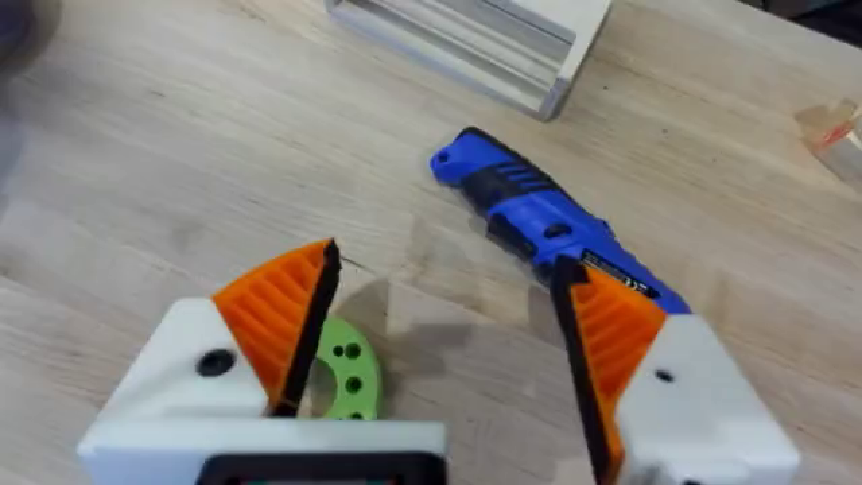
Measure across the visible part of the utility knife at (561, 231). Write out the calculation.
True span ~ 4.8 cm
Endpoints: (532, 267), (582, 207)
Apparent span = sqrt((582 - 532)**2 + (267 - 207)**2) = 78 px
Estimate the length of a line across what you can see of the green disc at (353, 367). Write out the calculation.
True span ~ 3.0 cm
Endpoints: (327, 367), (380, 367)
Apparent span = 380 - 327 = 53 px
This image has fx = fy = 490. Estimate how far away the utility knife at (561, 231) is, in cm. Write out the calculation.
Depth = focal length * true span / apparent span = 490 * 4.8 / 78 = 30.2 cm
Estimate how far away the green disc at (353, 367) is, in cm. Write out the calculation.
Depth = focal length * true span / apparent span = 490 * 3.0 / 53 = 27.7 cm
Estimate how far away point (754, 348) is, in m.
0.325
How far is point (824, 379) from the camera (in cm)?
32.3
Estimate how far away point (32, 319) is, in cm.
29.6
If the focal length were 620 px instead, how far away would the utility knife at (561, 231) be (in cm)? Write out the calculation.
Depth = focal length * true span / apparent span = 620 * 4.8 / 78 = 38.2 cm
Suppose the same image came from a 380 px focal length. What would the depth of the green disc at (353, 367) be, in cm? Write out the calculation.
Depth = focal length * true span / apparent span = 380 * 3.0 / 53 = 21.5 cm
